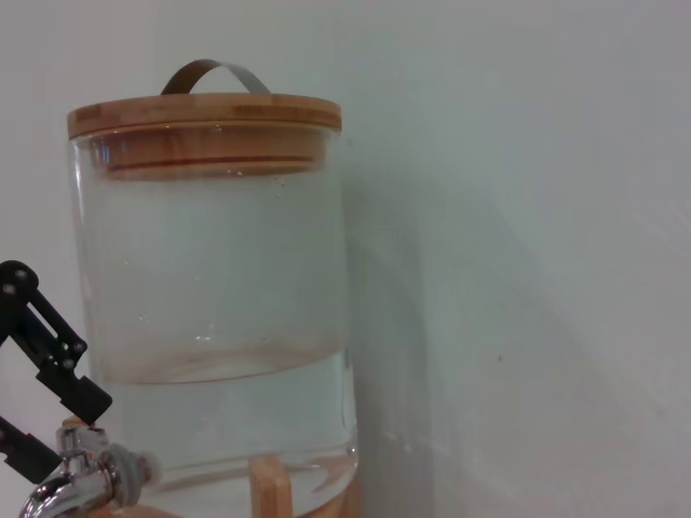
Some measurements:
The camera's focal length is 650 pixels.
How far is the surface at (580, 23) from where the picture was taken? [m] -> I'd say 0.366 metres.
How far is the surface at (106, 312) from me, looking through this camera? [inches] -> About 13.5 inches from the camera.
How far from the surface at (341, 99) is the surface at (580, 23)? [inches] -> Straight line: 6.6 inches.
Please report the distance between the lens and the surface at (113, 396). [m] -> 0.344 metres or so.
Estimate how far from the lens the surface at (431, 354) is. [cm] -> Depth: 44.9 centimetres.
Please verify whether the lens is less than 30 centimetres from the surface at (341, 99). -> No
